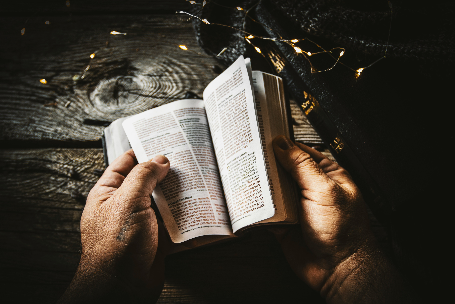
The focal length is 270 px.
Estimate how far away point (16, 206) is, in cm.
29.5
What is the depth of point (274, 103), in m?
0.254
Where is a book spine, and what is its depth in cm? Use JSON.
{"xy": [320, 118], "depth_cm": 29.1}
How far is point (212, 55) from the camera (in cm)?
33.4
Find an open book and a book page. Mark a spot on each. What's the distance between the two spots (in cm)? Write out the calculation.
Open book: pixel (216, 156), depth ~ 26.4 cm
Book page: pixel (238, 146), depth ~ 23.6 cm
Offset in the image plane ~ 2.2 cm
Depth offset = 26.4 - 23.6 = 2.8 cm
Straight-line distance = sqrt(offset in the image plane**2 + depth offset**2) = sqrt(2.2**2 + 2.8**2) = 3.6 cm
